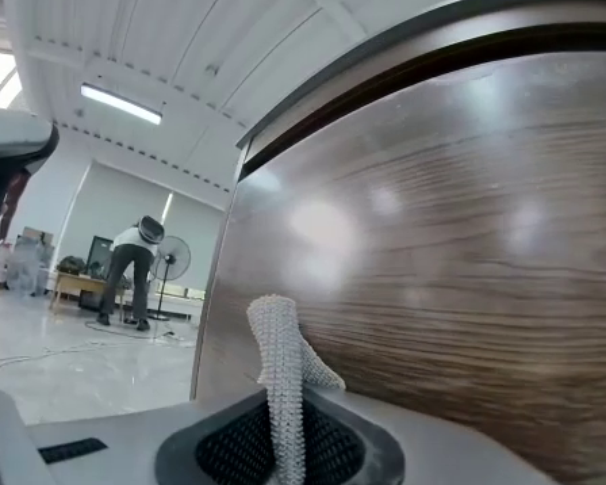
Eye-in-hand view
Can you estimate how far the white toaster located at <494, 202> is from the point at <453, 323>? I can't spot any white toaster.
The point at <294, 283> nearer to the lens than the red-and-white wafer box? There isn't a red-and-white wafer box in this view.
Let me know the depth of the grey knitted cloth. approximately 2.4 inches
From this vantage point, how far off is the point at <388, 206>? approximately 3.9 inches
